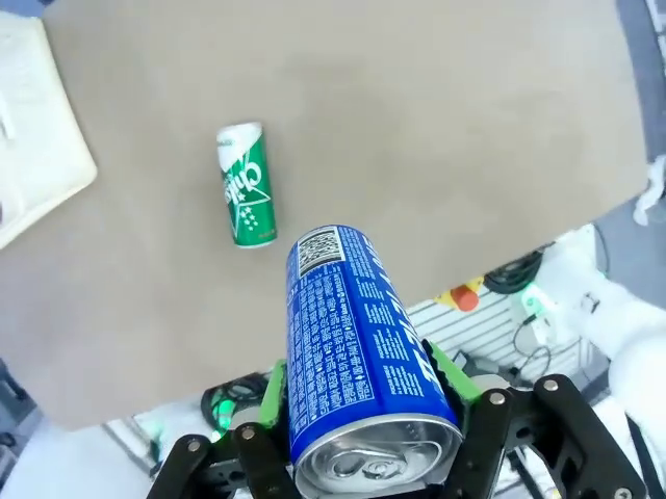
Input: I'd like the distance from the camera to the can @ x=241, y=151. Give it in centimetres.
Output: 36.8 cm.
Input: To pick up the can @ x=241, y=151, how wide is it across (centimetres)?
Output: 4.8 cm.
